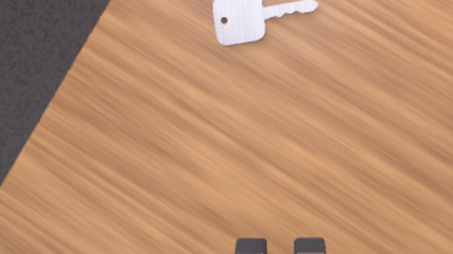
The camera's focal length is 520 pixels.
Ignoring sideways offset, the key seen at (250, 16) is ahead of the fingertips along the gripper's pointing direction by 19.1 centimetres.
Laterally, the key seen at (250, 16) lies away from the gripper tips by 1.6 centimetres to the left.
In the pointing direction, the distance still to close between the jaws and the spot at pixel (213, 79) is 18.2 centimetres.
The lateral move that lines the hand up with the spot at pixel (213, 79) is 3.6 centimetres to the left.
